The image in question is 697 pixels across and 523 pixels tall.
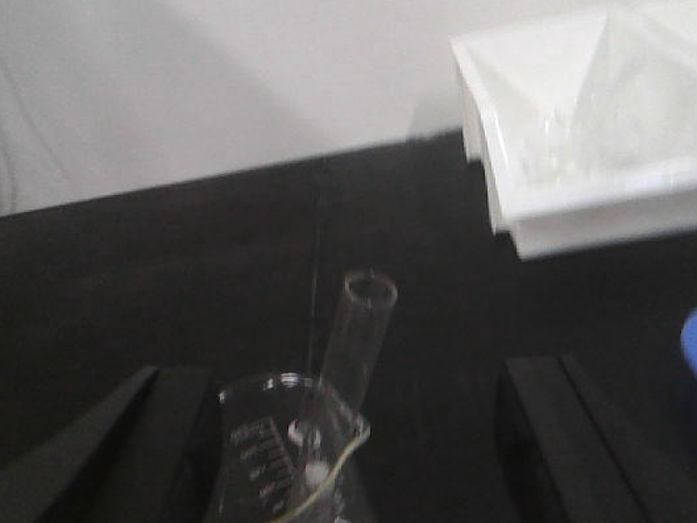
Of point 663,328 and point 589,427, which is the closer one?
point 589,427

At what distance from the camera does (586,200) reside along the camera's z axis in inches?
16.92

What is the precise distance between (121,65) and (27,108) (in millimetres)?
119

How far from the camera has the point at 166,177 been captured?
0.75m

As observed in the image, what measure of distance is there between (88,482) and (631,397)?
0.34 meters

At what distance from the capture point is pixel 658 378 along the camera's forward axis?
1.203 feet

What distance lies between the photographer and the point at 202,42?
0.66 m

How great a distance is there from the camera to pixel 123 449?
9.1 cm

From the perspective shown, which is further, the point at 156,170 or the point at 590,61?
the point at 156,170

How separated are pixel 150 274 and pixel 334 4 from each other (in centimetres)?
31.5

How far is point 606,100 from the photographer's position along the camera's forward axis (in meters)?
0.56

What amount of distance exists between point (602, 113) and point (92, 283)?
0.47m

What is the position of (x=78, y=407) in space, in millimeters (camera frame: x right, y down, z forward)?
(-187, 101, 462)

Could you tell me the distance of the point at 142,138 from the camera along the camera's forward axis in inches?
28.41

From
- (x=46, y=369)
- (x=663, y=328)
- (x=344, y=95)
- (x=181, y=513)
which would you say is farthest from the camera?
(x=344, y=95)

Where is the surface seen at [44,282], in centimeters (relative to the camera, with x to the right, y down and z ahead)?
(-28.4, 2.0, 62.0)

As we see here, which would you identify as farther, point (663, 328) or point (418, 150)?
point (418, 150)

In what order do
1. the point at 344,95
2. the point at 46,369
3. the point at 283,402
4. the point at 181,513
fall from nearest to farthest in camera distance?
1. the point at 181,513
2. the point at 283,402
3. the point at 46,369
4. the point at 344,95

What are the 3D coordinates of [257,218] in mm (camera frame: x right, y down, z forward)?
(-88, -42, 630)

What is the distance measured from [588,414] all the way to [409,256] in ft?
1.40

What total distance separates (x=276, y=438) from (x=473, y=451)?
118 mm

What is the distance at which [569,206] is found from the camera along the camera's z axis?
0.43 m

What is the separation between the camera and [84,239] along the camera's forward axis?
0.68m
